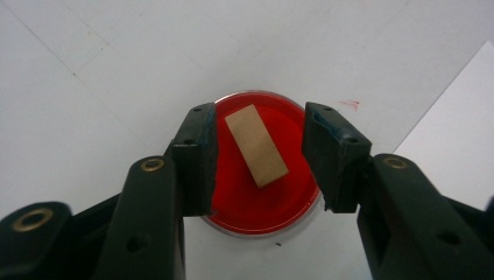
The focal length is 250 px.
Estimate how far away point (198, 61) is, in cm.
16.5
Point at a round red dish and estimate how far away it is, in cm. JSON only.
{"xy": [262, 202], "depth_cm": 13.0}
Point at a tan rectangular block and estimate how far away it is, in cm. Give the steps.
Position in the image: (256, 145)
Opposite edges: (238, 109), (273, 179)
Apparent span = √((273 - 238)² + (179 - 109)²) = 78 px
True span ≈ 3.5 cm
Depth = focal length × true span / apparent span = 250 × 3.5 / 78 = 11.2 cm
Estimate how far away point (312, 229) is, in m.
0.138
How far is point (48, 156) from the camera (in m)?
0.156
